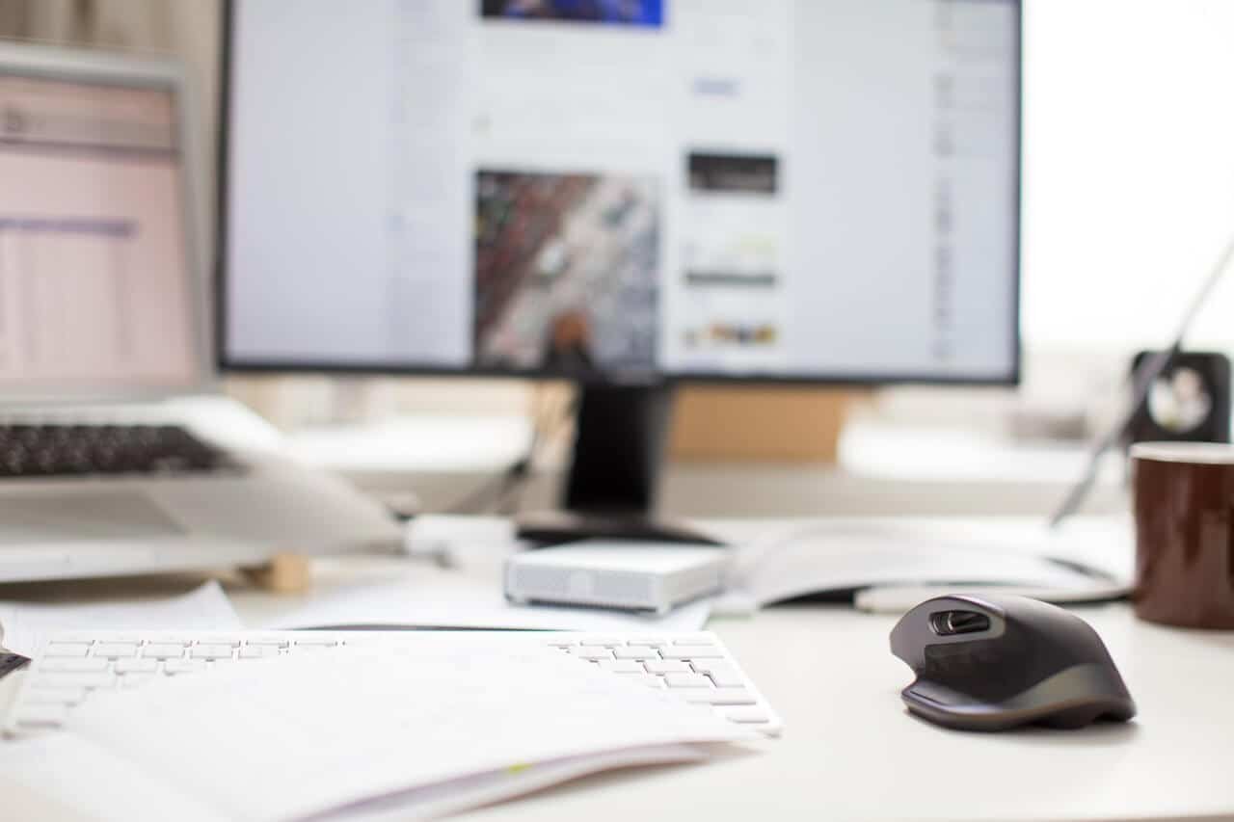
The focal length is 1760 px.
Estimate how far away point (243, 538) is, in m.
1.101
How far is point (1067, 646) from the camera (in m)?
0.842
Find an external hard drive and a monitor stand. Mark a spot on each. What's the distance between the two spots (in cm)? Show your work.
External hard drive: pixel (617, 574), depth ≈ 103.5 cm
Monitor stand: pixel (613, 471), depth ≈ 136.6 cm
Offset in the image plane ≈ 4.9 cm
Depth offset = 136.6 - 103.5 = 33.1 cm
Straight-line distance = sqrt(offset in the image plane^2 + depth offset^2) = sqrt(4.9^2 + 33.1^2) = 33.5 cm
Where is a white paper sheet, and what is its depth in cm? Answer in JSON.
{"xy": [464, 609], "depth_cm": 103.3}
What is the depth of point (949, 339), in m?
1.289
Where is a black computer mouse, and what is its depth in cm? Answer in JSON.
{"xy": [1007, 664], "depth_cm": 84.6}
